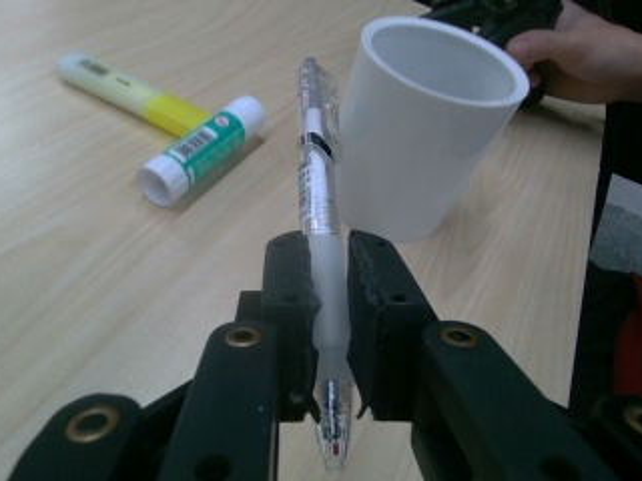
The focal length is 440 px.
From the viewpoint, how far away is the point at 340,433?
88mm

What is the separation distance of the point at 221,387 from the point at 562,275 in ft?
0.90

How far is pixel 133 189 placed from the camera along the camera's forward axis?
24.1cm

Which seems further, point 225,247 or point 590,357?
point 590,357

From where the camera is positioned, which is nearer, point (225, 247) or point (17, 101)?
point (225, 247)

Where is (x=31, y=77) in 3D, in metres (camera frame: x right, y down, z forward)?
(-0.201, -0.113, 0.284)

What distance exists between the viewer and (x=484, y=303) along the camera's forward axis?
251 millimetres

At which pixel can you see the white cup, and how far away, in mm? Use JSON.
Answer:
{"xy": [420, 129], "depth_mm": 207}

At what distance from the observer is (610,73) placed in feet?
1.17

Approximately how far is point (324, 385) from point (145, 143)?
0.754ft

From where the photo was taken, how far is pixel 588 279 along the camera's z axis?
14.07 inches

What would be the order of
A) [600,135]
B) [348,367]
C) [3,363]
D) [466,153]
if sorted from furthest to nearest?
[600,135] > [466,153] > [3,363] > [348,367]

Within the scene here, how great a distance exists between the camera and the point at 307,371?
0.08m

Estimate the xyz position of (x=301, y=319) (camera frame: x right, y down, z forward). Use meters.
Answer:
(-0.004, 0.014, 0.079)

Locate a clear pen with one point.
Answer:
(315, 201)

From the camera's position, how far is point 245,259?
0.23 metres

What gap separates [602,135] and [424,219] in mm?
273

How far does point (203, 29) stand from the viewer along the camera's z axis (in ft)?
1.25

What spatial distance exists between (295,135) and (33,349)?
0.21 meters
